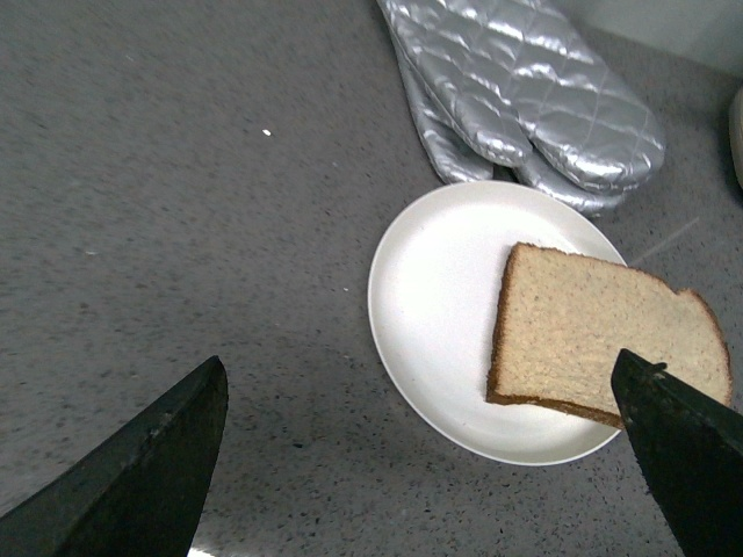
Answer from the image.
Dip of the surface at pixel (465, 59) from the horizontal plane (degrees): 11
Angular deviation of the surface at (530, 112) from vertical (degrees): 80
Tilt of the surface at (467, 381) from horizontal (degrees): 1
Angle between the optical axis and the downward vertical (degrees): 28
